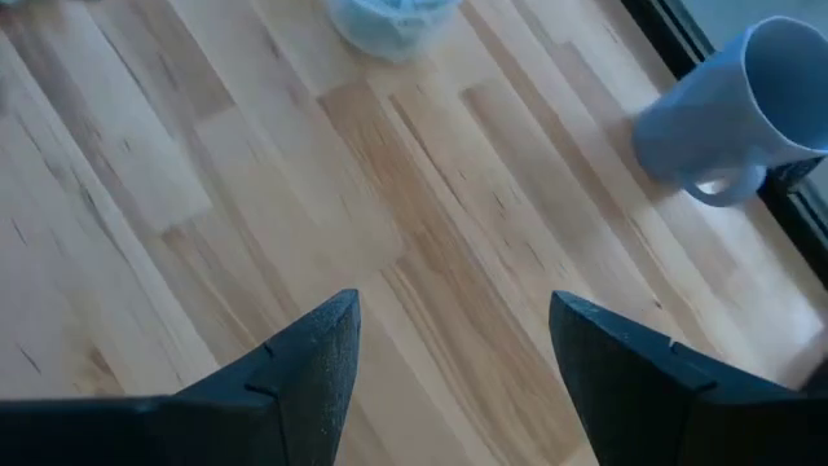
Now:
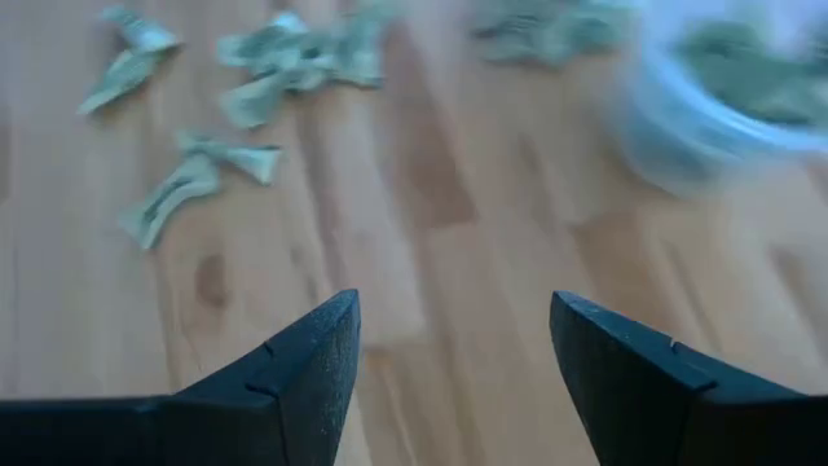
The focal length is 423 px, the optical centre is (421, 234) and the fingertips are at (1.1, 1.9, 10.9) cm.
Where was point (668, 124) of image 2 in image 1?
[364, 0]
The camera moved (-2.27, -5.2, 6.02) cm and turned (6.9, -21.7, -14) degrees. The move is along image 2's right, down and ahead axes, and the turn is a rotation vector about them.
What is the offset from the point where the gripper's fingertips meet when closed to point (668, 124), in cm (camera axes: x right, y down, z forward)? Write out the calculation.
In image 1: (364, 0)
Lens distortion: small
Corrected for the turn = (364, 0) rotated by (-6.9, 21.7, 14) degrees = (576, 67)
Shift in x = 576 - 668 = -92 px
Pixels from centre = 576 - 421 = 155 px
Depth = (focal length * move right - pixels from centre * move ahead) / shift = (423 * (-2.27) - 155 * 6.02) / (-92) = (-960.21 - 933.1) / (-92) = -1893.31 / (-92) = 20.6 cm
Right of the camera = (x - centre x) * depth / focal length = (668 - 421) * 20.6 / 423 = 12.0 cm
Down from the camera = (y - centre y) * depth / focal length = (124 - 234) * 20.6 / 423 = -5.4 cm
From the fingertips = (right, down, depth) - fingertips = (12.0, -5.4, 20.6) - (1.1, 1.9, 10.9) = (10.9, -7.3, 9.7) cm
Between the fingers? no
